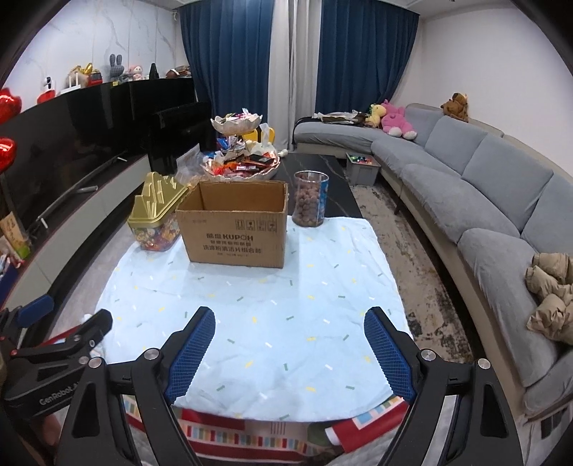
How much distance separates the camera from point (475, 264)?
0.64 meters

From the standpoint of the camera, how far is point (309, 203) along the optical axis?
0.59m

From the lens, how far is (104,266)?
102.4 cm

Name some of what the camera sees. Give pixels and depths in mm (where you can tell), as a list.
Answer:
- grey sofa [483,186]
- open cardboard box [235,229]: 436 mm

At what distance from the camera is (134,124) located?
4.429 feet

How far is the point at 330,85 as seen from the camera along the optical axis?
215.3cm

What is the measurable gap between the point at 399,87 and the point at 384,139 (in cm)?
129.1

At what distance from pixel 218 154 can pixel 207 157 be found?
0.06m

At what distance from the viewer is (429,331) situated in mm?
777

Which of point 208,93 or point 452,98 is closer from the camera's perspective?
point 452,98

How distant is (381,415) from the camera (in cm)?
24.3

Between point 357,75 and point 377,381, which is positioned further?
point 357,75

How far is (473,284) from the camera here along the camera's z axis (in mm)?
666

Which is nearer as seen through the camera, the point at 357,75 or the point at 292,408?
the point at 292,408

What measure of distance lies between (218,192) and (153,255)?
0.25 meters

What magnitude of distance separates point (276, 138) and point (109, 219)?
2.10 metres

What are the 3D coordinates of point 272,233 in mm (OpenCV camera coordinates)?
(-34, -27, 438)

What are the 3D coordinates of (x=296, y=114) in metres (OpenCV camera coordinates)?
(0.085, -1.655, 2.408)
